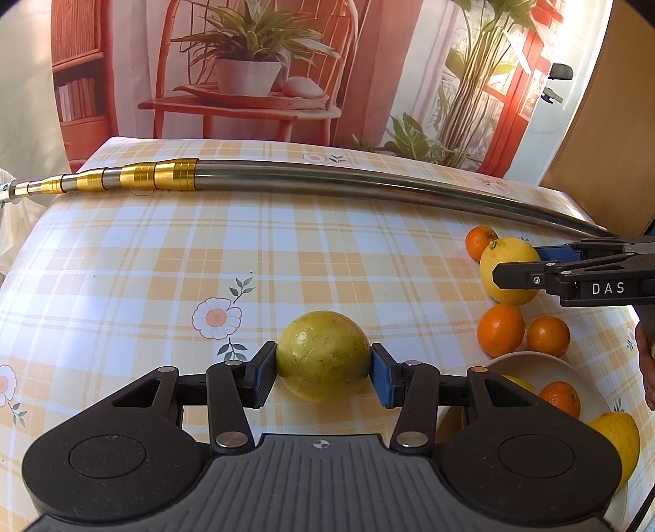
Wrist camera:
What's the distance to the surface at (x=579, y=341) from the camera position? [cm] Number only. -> 20.7
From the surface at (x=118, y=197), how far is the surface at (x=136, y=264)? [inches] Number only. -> 3.8
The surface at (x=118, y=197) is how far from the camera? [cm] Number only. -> 23.2
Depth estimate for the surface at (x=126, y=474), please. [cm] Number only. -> 4.2
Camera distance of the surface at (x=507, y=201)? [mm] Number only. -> 307
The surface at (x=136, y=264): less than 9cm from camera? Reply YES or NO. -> NO.
